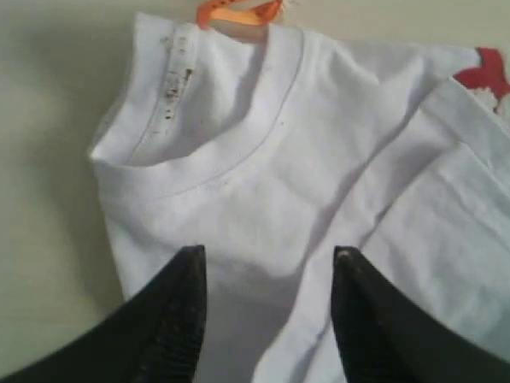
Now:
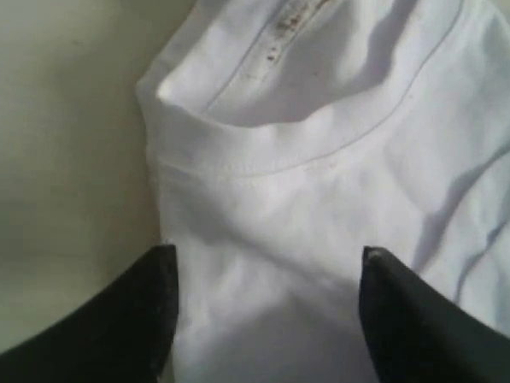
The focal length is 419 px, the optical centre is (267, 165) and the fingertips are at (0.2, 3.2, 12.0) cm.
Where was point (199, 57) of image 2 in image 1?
[118, 127]
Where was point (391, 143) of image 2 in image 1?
[276, 159]
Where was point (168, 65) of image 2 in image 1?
[100, 135]
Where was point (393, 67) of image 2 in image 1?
[252, 108]
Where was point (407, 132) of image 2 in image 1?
[287, 149]
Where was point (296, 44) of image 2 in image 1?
[184, 104]
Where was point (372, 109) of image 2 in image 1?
[245, 139]
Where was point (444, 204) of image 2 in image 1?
[335, 198]
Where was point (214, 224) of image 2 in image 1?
[144, 236]
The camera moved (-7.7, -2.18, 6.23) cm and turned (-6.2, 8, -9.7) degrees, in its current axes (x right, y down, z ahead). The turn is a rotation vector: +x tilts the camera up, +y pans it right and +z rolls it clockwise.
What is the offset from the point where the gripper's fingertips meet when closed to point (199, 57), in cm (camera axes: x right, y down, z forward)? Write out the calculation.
Match in image 1: (118, 127)
Lens distortion: small
Corrected for the turn = (118, 127) rotated by (6.2, -8, 9.7) degrees = (58, 45)
Parallax in x = 58 - 199 = -141 px
Pixels from centre = 58 - 267 = -209 px
Depth = (focal length * move right - pixels from centre * move ahead) / parallax = (419 * (-7.7) - (-209) * 6.23) / (-141) = (-3226.3 - (-1302.07)) / (-141) = -1924.23 / (-141) = 13.6 cm
Right of the camera = (x - centre x) * depth / focal length = (199 - 267) * 13.6 / 419 = -2.2 cm
Down from the camera = (y - centre y) * depth / focal length = (57 - 165) * 13.6 / 419 = -3.5 cm
Offset = (right, down, depth) - fingertips = (-2.2, -3.5, 13.6) - (0.2, 3.2, 12.0) = (-2.4, -6.7, 1.6) cm
If I closed now, would that point be between the fingertips? no
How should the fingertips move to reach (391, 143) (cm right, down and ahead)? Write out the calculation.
Match in image 1: (276, 159)
Lens distortion: small
Corrected for the turn = (276, 159) rotated by (6.2, -8, 9.7) degrees = (222, 110)
Parallax in x = 222 - 391 = -169 px
Pixels from centre = 222 - 267 = -45 px
Depth = (focal length * move right - pixels from centre * move ahead) / parallax = (419 * (-7.7) - (-45) * 6.23) / (-169) = (-3226.3 - (-280.35)) / (-169) = -2945.95 / (-169) = 17.4 cm
Right of the camera = (x - centre x) * depth / focal length = (391 - 267) * 17.4 / 419 = 5.1 cm
Down from the camera = (y - centre y) * depth / focal length = (143 - 165) * 17.4 / 419 = -0.9 cm
Offset = (right, down, depth) - fingertips = (5.1, -0.9, 17.4) - (0.2, 3.2, 12.0) = (4.9, -4.1, 5.4) cm
If I closed now, would that point be between the fingertips? no
